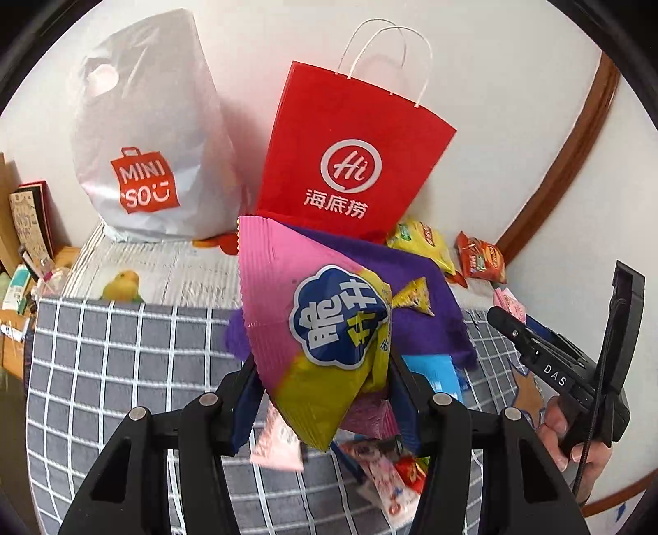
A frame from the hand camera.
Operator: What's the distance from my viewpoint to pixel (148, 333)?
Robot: 231mm, roughly.
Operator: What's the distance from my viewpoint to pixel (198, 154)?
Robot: 230mm, roughly.
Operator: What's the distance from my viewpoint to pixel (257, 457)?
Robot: 201mm, roughly.
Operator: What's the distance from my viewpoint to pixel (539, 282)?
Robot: 524mm, roughly.
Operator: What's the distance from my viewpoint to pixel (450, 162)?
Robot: 441mm, roughly.
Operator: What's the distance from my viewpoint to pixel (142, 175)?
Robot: 230mm, roughly.
